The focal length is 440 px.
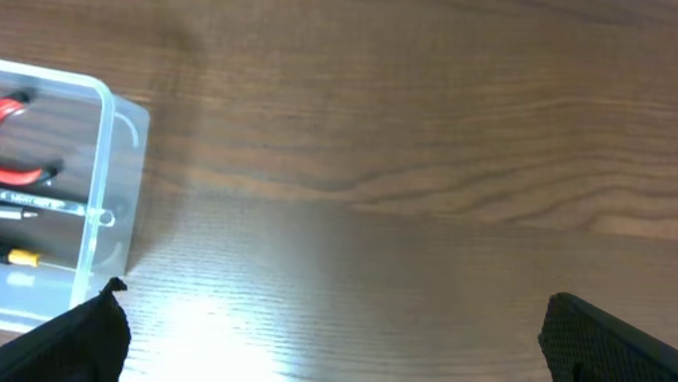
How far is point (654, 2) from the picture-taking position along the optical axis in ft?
1.284

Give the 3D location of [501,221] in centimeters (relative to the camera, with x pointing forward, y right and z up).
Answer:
(40.2, 14.9, -2.8)

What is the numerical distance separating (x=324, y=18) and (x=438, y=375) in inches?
13.57

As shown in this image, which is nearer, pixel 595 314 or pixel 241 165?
pixel 595 314

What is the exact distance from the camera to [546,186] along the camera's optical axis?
400mm

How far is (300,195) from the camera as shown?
39.8 cm

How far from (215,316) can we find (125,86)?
228 millimetres

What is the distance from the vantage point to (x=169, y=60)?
39.0 centimetres

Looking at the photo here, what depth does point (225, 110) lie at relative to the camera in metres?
0.393

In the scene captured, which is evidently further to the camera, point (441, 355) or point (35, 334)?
point (441, 355)

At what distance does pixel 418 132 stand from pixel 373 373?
226mm

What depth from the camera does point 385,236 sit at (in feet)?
1.317

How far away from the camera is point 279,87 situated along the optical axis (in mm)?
392

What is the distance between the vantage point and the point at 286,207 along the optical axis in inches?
15.71

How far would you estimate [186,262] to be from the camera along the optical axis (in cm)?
40.1

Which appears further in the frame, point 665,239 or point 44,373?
point 665,239

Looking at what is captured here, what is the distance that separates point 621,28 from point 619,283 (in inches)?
9.20

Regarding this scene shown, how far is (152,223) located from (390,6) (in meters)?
0.296

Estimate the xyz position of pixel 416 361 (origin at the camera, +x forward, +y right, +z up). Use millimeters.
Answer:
(408, 71, -156)

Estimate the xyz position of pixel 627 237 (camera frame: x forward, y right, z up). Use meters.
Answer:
(0.404, 0.265, -0.043)

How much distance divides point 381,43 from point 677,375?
363mm
